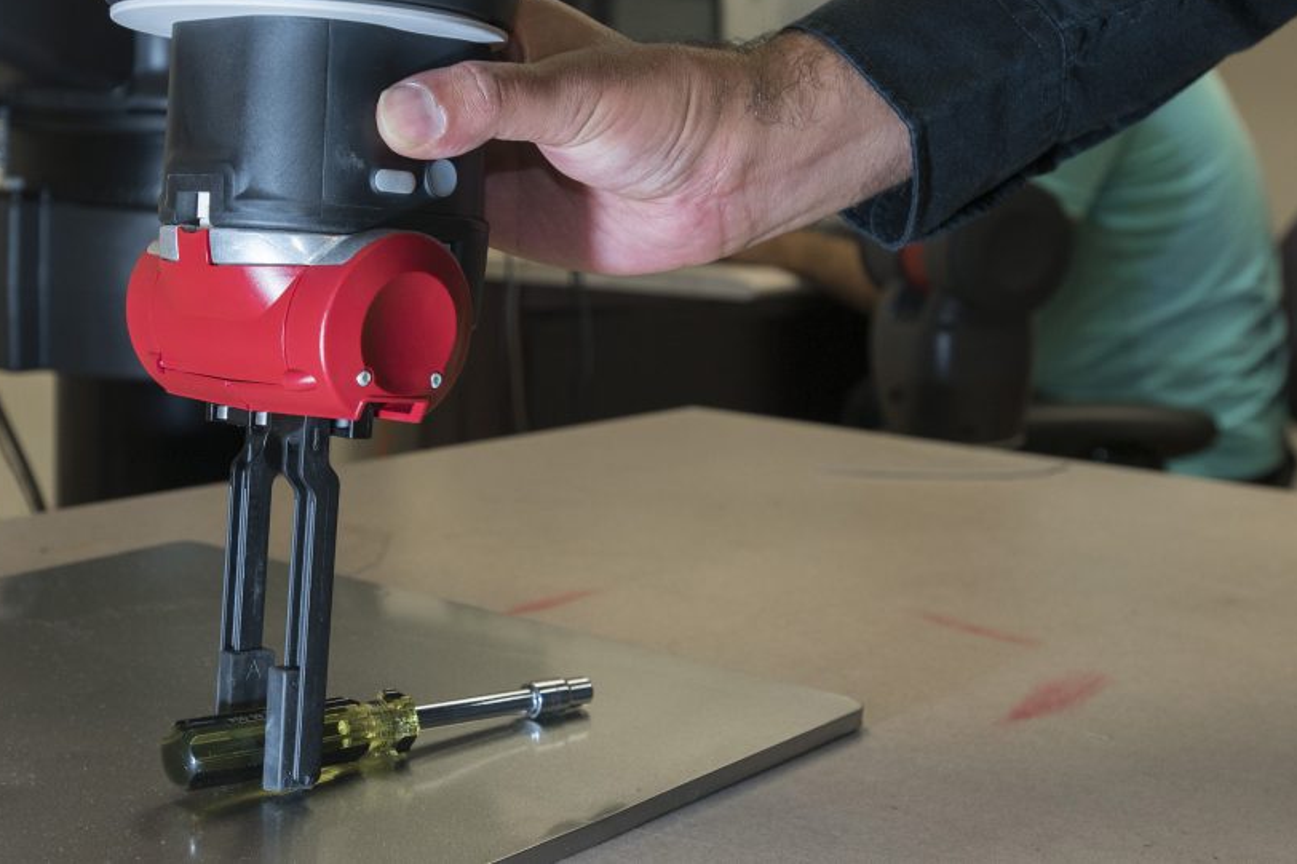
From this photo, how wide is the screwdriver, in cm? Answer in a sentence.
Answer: From the image, the width of the screwdriver is estimated at 2.4 centimetres.
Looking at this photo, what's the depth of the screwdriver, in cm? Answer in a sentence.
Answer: The screwdriver sits 92.9 centimetres from the camera.
